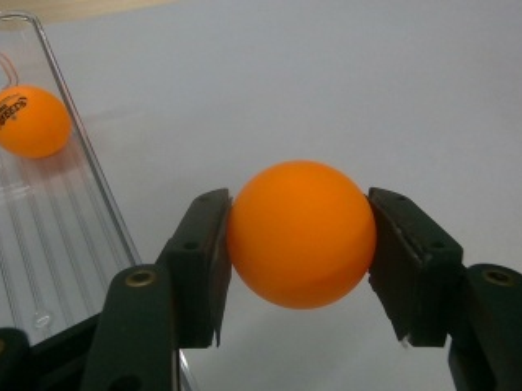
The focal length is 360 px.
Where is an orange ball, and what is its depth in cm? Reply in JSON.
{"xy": [26, 118], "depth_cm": 18.4}
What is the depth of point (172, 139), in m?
0.239
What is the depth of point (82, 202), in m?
0.205
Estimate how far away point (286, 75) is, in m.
0.291
